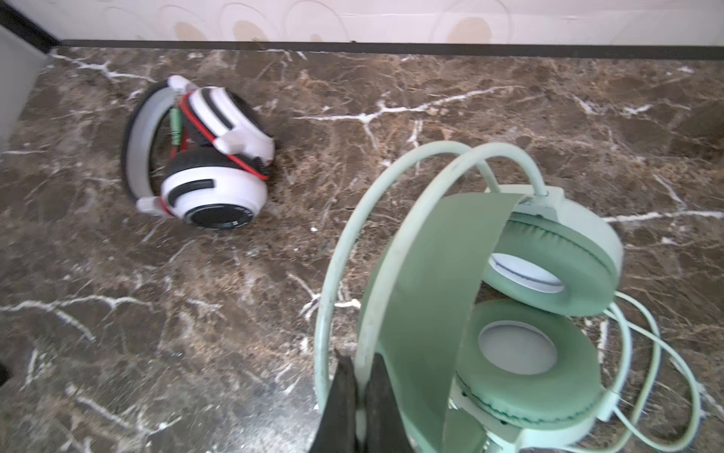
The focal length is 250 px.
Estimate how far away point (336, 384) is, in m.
0.08
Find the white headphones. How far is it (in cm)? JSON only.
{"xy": [212, 194], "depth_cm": 24.1}
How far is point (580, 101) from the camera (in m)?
0.29
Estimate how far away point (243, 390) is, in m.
0.28
